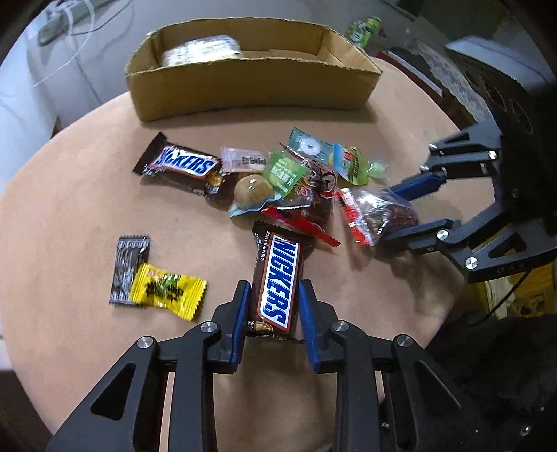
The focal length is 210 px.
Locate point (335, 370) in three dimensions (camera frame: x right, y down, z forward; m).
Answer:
(0.022, 0.051, 0.064)

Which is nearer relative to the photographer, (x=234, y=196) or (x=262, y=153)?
(x=234, y=196)

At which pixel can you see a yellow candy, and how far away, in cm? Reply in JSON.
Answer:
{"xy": [167, 290], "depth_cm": 11.4}

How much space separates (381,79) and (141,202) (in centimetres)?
41.6

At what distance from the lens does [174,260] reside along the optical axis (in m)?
0.130

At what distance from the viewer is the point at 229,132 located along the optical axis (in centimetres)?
17.4

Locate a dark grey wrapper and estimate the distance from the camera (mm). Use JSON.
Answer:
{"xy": [127, 267], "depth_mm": 115}

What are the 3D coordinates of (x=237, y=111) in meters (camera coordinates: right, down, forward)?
(-0.036, -0.119, 0.186)

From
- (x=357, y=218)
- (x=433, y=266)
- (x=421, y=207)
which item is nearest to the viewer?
(x=357, y=218)

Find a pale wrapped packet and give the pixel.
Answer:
[202, 48]

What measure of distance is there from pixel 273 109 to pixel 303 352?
21.6 centimetres

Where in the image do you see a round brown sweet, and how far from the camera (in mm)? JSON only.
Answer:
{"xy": [252, 189], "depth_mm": 132}

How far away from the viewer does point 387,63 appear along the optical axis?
12.72 inches

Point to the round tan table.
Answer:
[70, 194]

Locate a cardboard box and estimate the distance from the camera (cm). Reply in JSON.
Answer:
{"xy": [244, 87], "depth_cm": 15.8}

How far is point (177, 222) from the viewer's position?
0.457ft

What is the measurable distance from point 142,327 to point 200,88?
19.0cm

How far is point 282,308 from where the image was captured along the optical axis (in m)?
0.108

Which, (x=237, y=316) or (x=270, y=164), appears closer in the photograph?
(x=237, y=316)

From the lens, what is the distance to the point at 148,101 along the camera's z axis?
140mm

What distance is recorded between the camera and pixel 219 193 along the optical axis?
14.4cm

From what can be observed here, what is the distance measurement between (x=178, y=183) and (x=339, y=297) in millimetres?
142

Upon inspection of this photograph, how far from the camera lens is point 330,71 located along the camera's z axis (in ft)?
0.492
